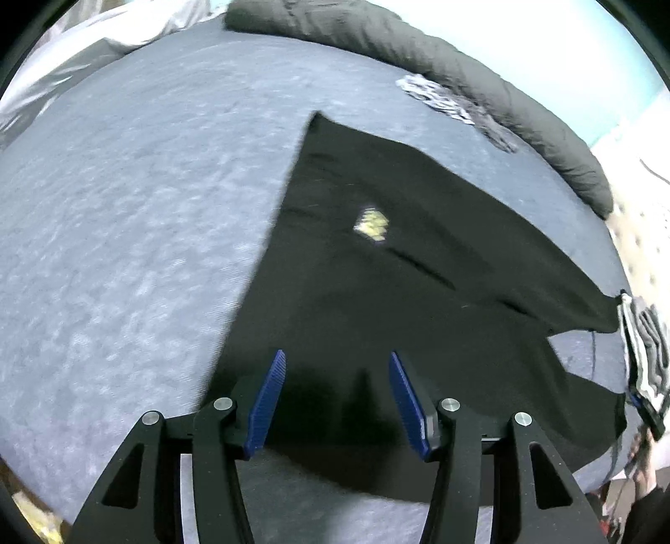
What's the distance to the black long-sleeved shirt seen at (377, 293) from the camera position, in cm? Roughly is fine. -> 22
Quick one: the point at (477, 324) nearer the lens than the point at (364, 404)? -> nope
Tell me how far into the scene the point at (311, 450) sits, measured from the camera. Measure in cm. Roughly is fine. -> 16
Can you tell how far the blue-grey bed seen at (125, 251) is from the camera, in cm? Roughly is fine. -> 17
